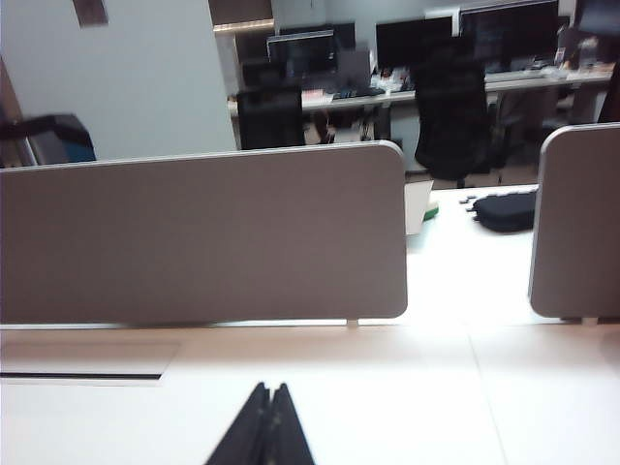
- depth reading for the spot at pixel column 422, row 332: 2.6 feet
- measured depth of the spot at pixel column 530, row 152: 11.0 feet
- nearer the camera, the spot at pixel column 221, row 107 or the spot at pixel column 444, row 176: The spot at pixel column 221, row 107
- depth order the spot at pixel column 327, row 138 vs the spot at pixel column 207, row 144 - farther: The spot at pixel column 327, row 138
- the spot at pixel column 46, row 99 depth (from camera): 5.5 feet
